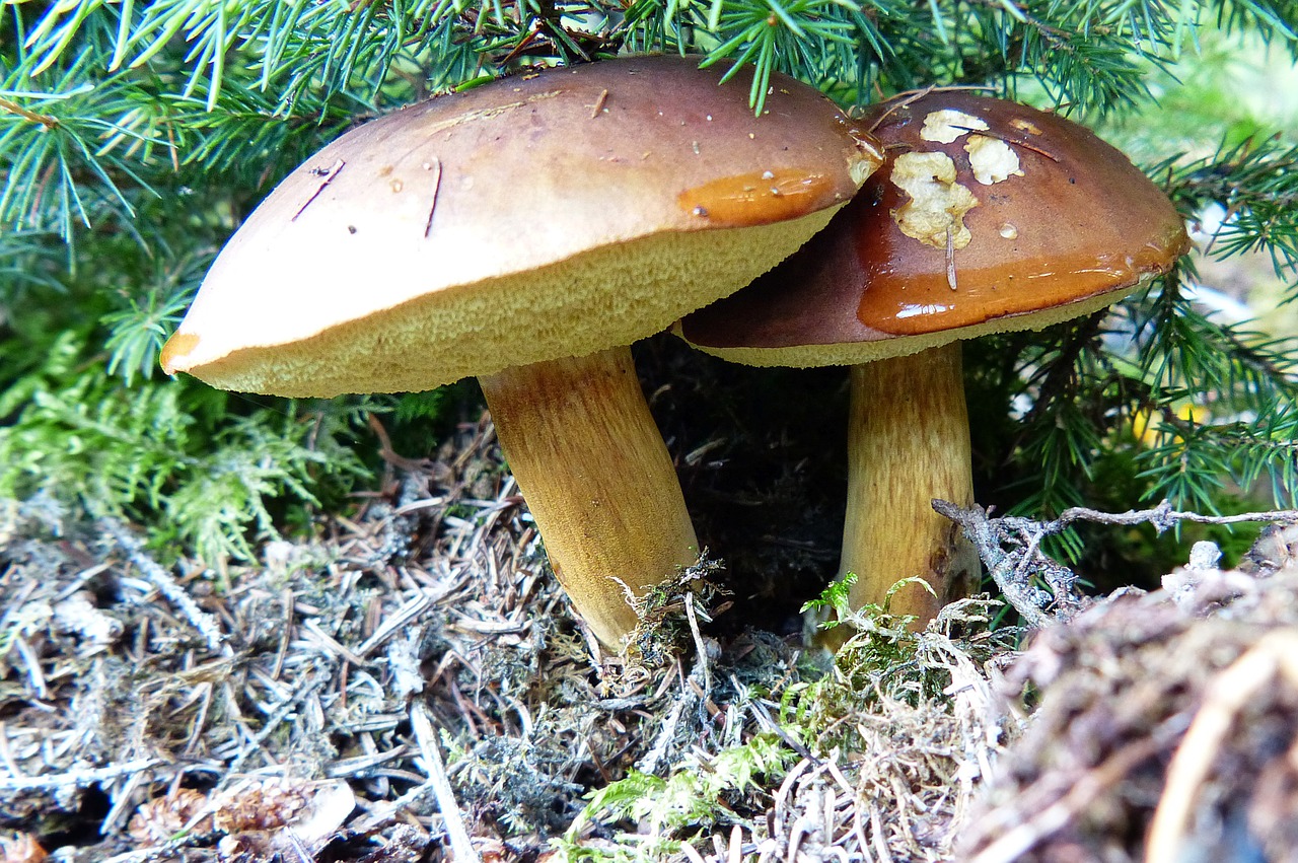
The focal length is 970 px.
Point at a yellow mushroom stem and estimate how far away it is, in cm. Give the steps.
Position in the image: (593, 481)
Edges: (550, 361), (635, 623)
Span in the image = sqrt((635 - 550)**2 + (623 - 361)**2) = 275 px
Physical span ~ 4.4 cm
Depth = focal length * physical span / span in the image = 970 * 4.4 / 275 = 15.5 cm
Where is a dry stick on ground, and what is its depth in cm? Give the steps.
Position in the image: (165, 583)
Edges: (104, 518), (222, 644)
Span in the image = sqrt((222 - 104)**2 + (644 - 518)**2) = 173 px
Physical span ~ 3.3 cm
Depth = focal length * physical span / span in the image = 970 * 3.3 / 173 = 18.5 cm
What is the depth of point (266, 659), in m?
0.176
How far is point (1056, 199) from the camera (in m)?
0.133
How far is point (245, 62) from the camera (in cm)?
16.9
